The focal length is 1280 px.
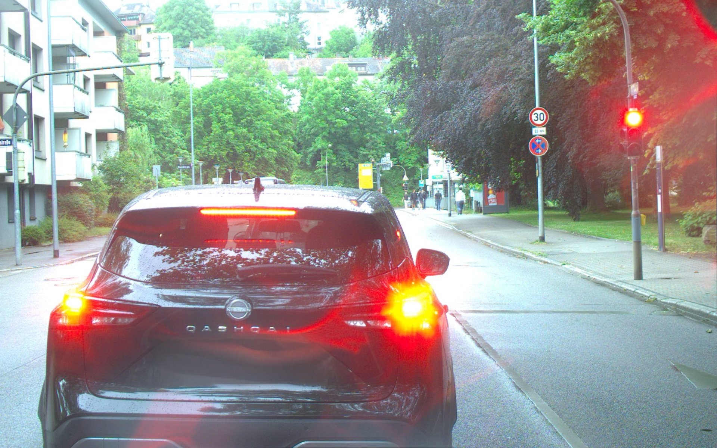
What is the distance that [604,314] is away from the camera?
690 inches

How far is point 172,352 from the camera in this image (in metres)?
5.13

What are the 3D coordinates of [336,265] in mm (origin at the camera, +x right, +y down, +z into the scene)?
(-79, 183, 5122)

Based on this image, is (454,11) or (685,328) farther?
(454,11)

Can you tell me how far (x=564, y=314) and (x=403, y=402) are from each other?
1279cm

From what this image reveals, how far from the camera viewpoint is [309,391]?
5.12 meters

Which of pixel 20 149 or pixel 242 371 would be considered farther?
pixel 20 149

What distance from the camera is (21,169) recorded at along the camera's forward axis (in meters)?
39.5

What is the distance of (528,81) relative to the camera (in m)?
44.7

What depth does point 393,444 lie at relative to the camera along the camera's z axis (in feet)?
16.8

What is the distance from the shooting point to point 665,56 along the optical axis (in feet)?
114

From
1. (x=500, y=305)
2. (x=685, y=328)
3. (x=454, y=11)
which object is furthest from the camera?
(x=454, y=11)

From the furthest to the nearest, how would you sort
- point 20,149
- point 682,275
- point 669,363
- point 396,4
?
point 396,4, point 20,149, point 682,275, point 669,363

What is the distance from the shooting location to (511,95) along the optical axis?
50.3 meters

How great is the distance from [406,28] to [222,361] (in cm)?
5865

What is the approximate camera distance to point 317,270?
513 centimetres

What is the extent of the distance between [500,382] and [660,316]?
7.10m

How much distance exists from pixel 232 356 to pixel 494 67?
51406 millimetres

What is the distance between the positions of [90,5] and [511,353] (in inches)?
1766

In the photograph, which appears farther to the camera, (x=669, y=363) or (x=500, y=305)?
(x=500, y=305)

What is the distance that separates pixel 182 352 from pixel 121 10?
65.2m

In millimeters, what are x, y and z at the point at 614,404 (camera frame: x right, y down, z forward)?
(1992, 1416, 9850)

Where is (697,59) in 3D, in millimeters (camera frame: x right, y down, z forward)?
(9291, -4319, 34883)
